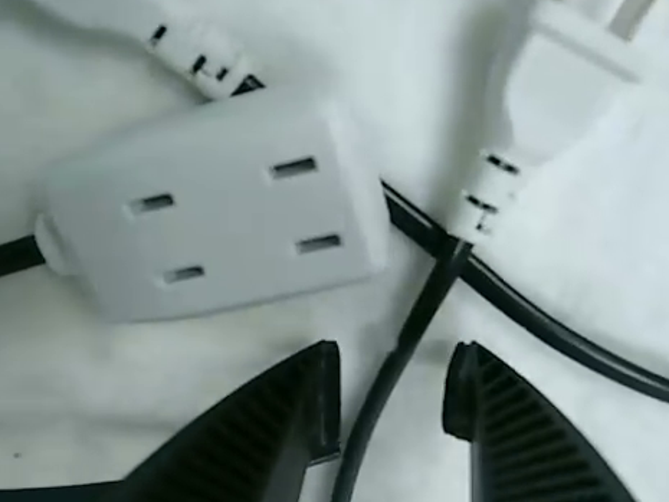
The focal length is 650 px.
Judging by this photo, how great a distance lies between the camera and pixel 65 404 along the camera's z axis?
0.14 m

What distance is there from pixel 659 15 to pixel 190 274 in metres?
0.09

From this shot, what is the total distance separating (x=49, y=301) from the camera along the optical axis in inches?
5.23

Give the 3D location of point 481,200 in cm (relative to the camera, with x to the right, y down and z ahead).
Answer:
(2.6, -0.9, 11.6)

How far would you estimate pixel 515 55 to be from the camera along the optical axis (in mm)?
106

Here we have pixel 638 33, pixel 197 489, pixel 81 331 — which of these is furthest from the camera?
pixel 81 331

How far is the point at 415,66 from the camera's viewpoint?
117 millimetres

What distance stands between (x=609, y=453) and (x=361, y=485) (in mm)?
54

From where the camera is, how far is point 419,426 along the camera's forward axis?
0.453 ft

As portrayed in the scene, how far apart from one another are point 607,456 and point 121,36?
12.6 cm

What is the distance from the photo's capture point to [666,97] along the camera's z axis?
11.6 cm

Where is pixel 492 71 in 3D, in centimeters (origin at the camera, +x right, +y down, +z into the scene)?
(2.7, -3.1, 11.2)

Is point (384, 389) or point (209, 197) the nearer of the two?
point (209, 197)

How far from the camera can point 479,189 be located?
0.12 metres

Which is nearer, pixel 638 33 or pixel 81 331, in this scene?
pixel 638 33

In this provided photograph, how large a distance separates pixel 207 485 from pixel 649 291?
0.296ft

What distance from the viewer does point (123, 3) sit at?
0.328 feet

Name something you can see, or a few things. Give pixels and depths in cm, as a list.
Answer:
- white plug (567, 58): 10.4 cm
- four-slot socket (215, 207): 10.2 cm
